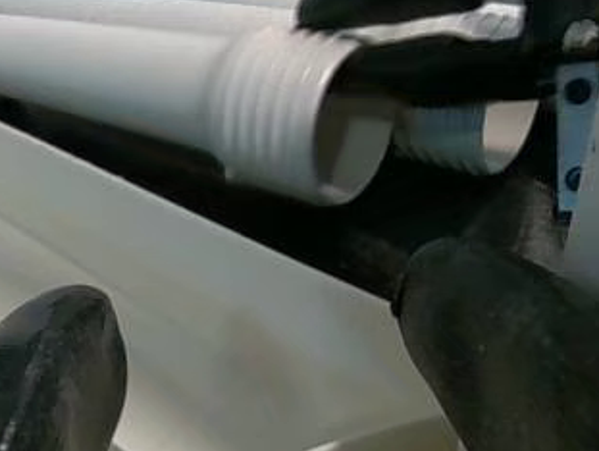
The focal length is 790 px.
Operator: Tell me the distance from the camera to the spot at <409, 311>. [cm] Round it.
Robot: 11cm
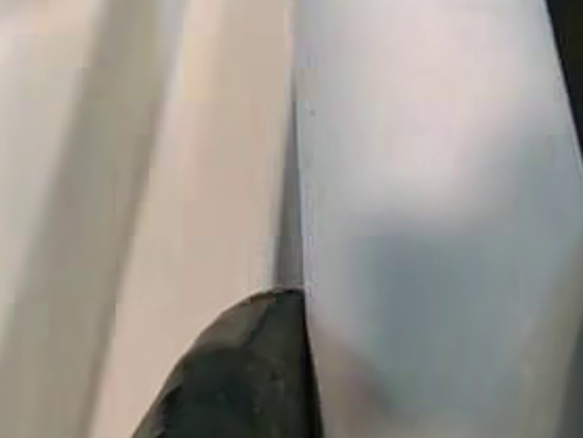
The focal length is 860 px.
Operator: Tell me the distance from the camera to the spot at <474, 125>. [cm] Round it.
Robot: 9cm
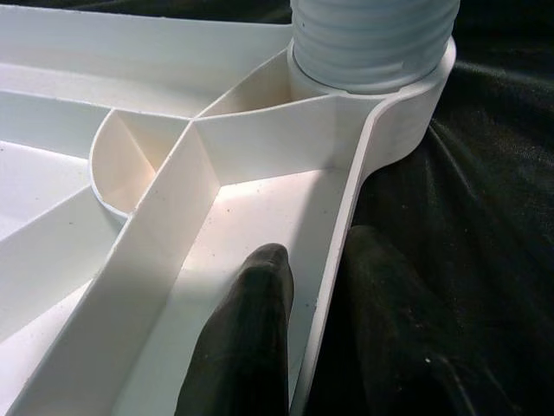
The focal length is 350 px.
Operator: Tell me the distance from the camera to the spot at <256, 295>. [cm] Round it.
Robot: 7cm
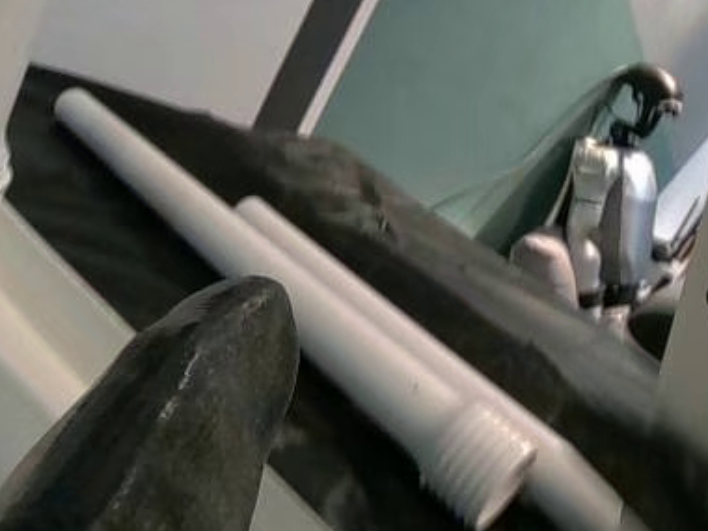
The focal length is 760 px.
Operator: Tell me the distance from the camera to the spot at <384, 420>. [cm] Round it.
Robot: 34cm
